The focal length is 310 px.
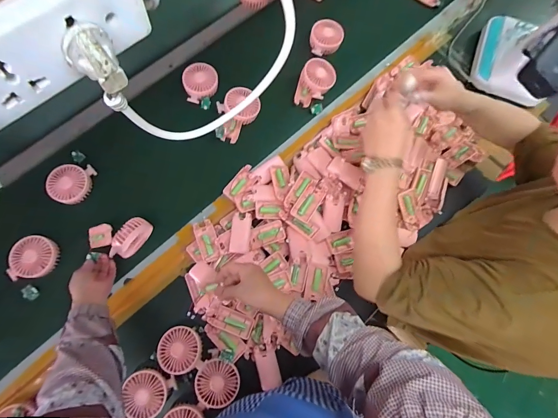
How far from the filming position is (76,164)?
714 mm

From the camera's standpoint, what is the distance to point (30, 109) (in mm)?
188

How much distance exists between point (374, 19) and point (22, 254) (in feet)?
3.95

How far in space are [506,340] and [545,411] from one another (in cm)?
155.0

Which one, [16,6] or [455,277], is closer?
[16,6]

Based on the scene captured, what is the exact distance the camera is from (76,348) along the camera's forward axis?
45.6 cm

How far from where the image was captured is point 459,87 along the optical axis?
0.62 meters

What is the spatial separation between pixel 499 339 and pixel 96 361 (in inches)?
23.44

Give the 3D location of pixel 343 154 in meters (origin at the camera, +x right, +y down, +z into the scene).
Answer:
(0.153, -0.131, 0.769)

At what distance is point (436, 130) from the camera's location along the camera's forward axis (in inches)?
32.58

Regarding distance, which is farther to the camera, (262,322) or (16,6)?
(262,322)

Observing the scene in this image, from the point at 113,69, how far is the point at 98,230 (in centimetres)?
58.8

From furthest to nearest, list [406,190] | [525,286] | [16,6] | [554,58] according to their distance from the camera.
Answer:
[406,190]
[525,286]
[554,58]
[16,6]

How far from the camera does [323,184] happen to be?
0.71 metres

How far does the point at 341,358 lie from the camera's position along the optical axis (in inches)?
16.70

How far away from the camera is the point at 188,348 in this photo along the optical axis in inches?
24.79

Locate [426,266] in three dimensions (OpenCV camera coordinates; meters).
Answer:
(0.236, 0.094, 0.527)

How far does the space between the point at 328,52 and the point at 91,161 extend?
70.9 centimetres

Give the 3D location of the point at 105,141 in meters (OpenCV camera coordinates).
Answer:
(-0.412, -0.161, 0.716)

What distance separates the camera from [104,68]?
179 mm

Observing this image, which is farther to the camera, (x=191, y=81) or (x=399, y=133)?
(x=191, y=81)

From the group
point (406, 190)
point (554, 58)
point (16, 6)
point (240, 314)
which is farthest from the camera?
point (406, 190)

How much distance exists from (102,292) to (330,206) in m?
0.49
